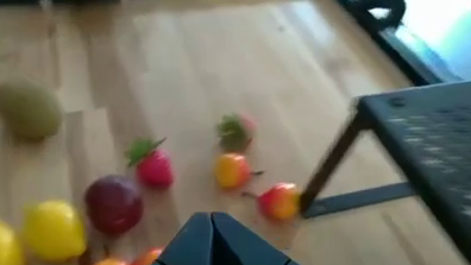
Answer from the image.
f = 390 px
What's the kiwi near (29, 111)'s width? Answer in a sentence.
From the image, the width of the kiwi near (29, 111) is estimated at 5.5 centimetres.
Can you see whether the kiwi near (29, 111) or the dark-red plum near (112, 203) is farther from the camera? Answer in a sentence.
Checking the kiwi near (29, 111) against the dark-red plum near (112, 203), the farther from the camera turns out to be the kiwi.
